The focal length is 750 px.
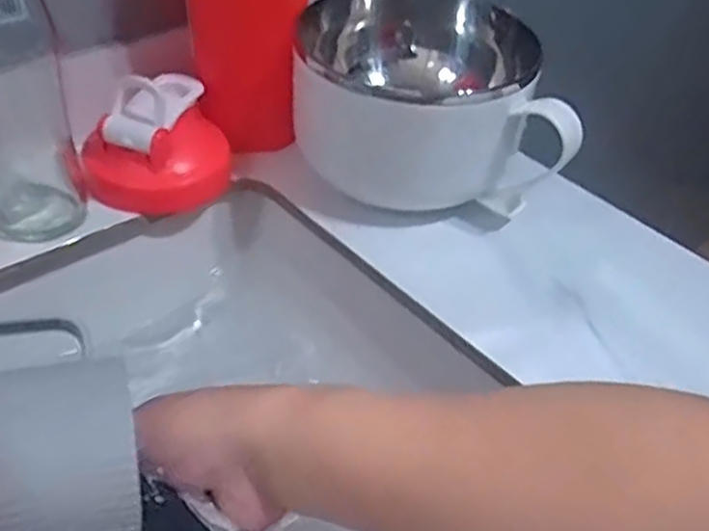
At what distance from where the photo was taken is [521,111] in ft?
1.450

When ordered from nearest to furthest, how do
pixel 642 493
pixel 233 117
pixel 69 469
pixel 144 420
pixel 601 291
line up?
1. pixel 642 493
2. pixel 69 469
3. pixel 144 420
4. pixel 601 291
5. pixel 233 117

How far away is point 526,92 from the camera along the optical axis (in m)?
0.448

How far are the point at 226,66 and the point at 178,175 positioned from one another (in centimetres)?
7.7

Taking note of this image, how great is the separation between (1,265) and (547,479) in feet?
1.049

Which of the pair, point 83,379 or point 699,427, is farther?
point 83,379

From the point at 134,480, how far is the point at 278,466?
0.203 feet

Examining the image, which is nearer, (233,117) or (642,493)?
(642,493)

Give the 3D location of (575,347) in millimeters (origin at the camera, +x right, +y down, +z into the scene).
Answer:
(124, 46, 421)

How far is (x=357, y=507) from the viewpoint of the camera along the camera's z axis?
0.324m

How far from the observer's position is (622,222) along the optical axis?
50.3 cm

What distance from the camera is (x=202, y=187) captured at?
49.7cm

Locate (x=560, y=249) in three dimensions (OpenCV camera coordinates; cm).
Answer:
(13.0, -1.0, 47.4)

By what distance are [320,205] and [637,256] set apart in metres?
0.210

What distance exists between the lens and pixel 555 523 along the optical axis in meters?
0.287

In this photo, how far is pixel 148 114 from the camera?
0.467m

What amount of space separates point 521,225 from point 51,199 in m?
0.297

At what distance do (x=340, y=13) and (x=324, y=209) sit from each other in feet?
0.419

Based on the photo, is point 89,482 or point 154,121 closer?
point 89,482

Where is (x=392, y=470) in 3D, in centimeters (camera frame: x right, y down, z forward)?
(1.6, 8.7, 31.6)

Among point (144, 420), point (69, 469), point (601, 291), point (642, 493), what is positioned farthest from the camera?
point (601, 291)

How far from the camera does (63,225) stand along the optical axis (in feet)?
1.535

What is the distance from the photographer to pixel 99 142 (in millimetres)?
471
